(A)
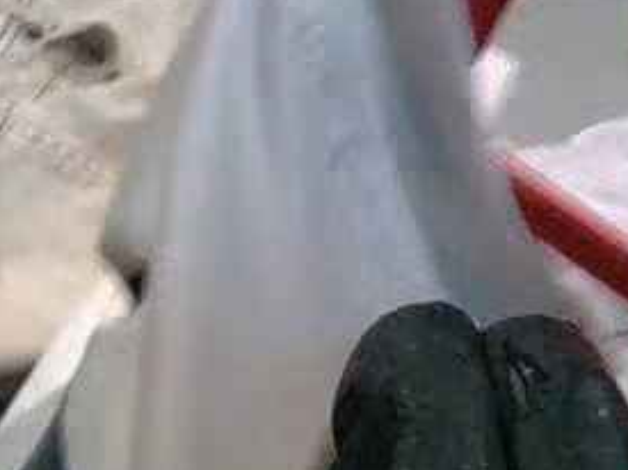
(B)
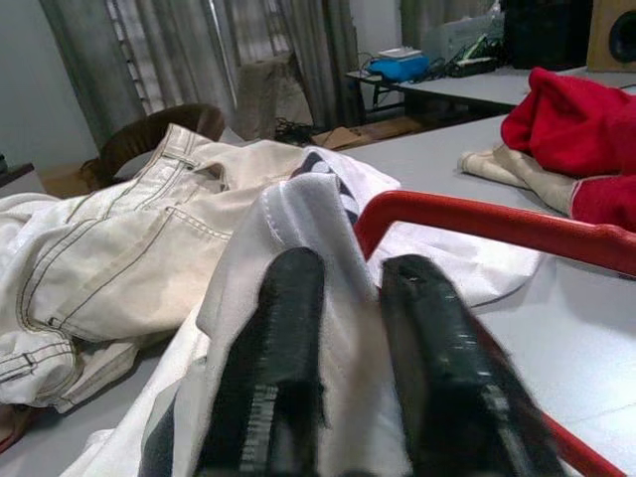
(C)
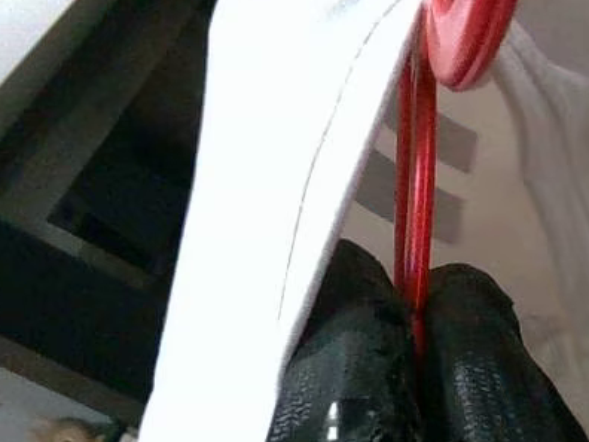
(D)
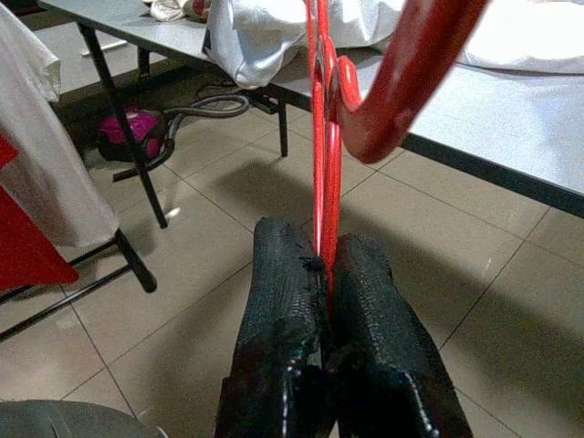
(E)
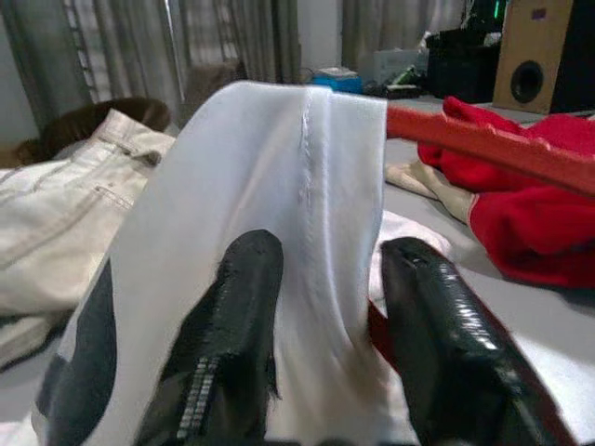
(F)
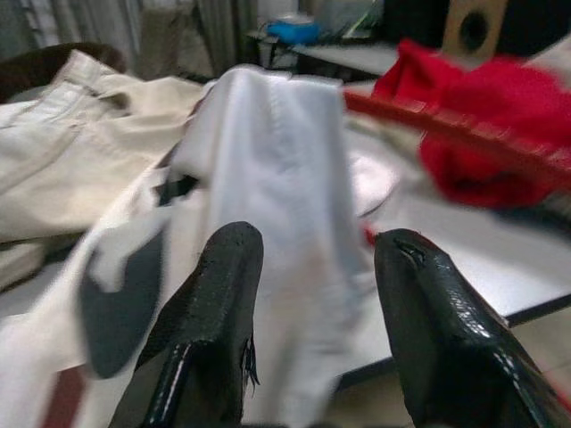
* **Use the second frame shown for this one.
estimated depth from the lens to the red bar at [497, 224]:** 8.0 cm.
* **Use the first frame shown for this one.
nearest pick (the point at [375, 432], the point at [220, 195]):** The point at [375, 432].
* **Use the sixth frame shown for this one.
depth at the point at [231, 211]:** 13.4 cm.
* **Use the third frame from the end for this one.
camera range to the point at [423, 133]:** 28.6 cm.
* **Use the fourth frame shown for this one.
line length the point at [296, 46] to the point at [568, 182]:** 24.3 cm.
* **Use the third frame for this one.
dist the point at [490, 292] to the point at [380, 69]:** 3.6 cm.
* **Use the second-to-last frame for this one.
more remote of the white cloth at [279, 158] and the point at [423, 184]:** The point at [423, 184].
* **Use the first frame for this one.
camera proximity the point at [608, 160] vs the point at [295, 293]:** The point at [295, 293].
